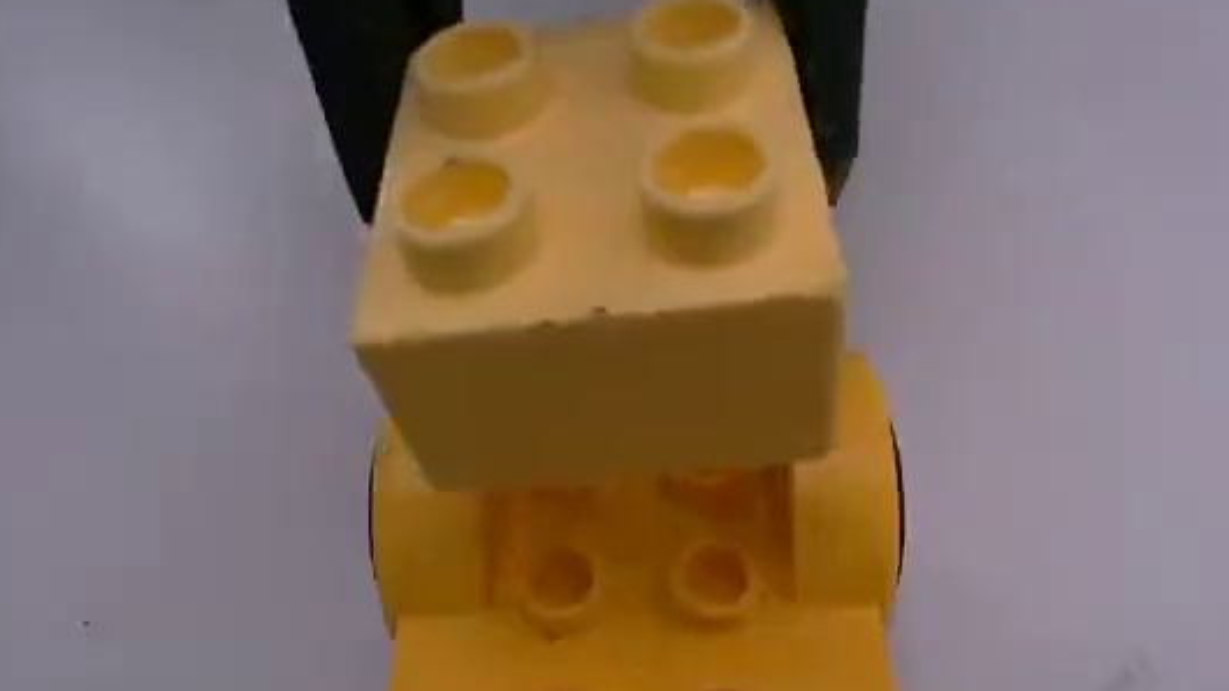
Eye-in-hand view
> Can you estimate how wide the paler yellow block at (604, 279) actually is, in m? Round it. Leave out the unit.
0.03
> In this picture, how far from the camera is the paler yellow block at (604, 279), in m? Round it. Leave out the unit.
0.06
